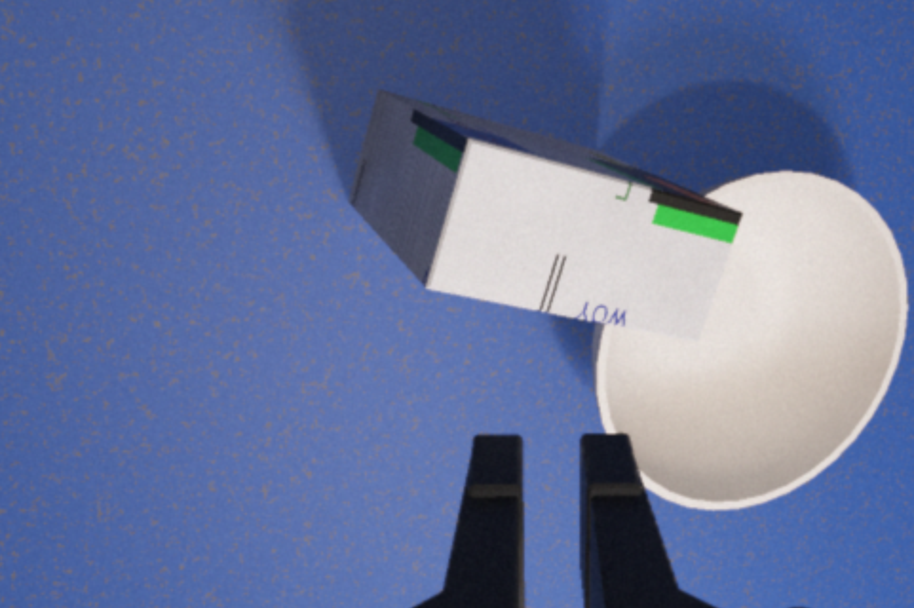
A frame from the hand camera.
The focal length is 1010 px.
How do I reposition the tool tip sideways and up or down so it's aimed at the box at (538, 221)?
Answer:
0.0 cm left, then 1.5 cm up
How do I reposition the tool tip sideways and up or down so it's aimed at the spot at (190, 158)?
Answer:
10.9 cm left, then 1.8 cm up
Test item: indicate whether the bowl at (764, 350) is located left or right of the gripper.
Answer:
Right
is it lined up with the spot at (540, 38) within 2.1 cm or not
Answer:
Nope
